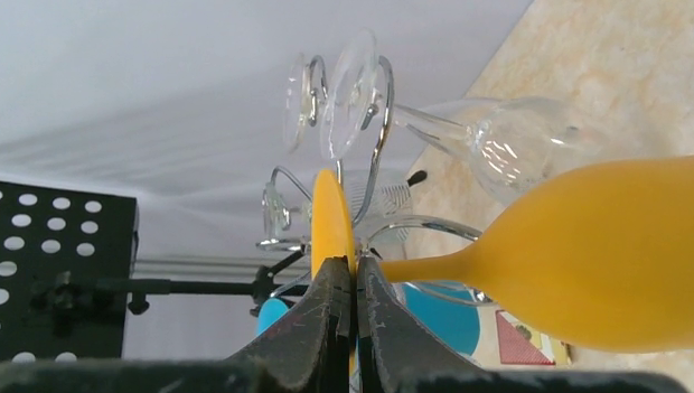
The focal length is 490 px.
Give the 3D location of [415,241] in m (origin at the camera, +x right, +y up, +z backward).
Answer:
(0.120, -0.078, -0.836)

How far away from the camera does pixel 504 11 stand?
63.2 centimetres

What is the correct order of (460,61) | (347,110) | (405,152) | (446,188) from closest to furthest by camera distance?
(347,110) → (460,61) → (446,188) → (405,152)

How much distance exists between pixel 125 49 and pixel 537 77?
513mm

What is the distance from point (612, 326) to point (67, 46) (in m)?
0.646

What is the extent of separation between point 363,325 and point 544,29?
23.86 inches

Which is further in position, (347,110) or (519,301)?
(347,110)

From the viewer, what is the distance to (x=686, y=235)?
0.513ft

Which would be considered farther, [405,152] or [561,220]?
[405,152]

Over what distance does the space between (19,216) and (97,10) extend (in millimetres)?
332

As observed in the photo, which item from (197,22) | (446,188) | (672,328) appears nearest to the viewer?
(672,328)

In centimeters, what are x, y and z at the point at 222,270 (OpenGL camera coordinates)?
(-26.1, -15.5, -102.5)

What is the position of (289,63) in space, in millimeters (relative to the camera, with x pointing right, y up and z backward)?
(-77, 180, -659)

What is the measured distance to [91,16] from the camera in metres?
0.564

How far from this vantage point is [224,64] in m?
0.645

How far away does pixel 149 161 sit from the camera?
770 millimetres

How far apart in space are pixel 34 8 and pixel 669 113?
670 mm

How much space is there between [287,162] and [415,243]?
0.260 m

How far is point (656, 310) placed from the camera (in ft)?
0.512

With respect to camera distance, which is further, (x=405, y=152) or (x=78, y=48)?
(x=405, y=152)

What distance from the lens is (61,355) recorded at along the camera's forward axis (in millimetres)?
596

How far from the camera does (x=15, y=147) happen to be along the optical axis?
27.67 inches

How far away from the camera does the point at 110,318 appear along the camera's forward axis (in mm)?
653
